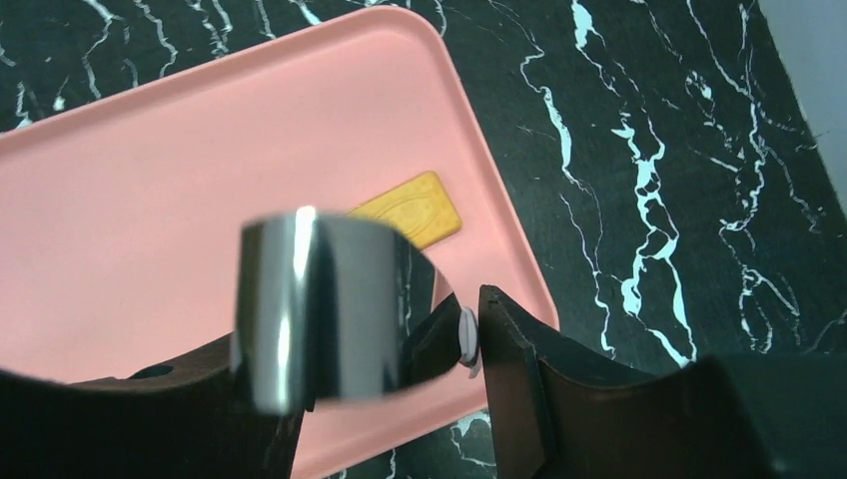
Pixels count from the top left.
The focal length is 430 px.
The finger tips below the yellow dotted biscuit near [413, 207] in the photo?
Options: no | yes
yes
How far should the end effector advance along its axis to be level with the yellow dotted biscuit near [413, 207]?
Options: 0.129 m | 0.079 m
0.079 m
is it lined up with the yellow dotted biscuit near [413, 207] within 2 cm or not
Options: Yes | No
No
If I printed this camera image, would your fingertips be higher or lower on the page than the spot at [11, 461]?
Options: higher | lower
higher
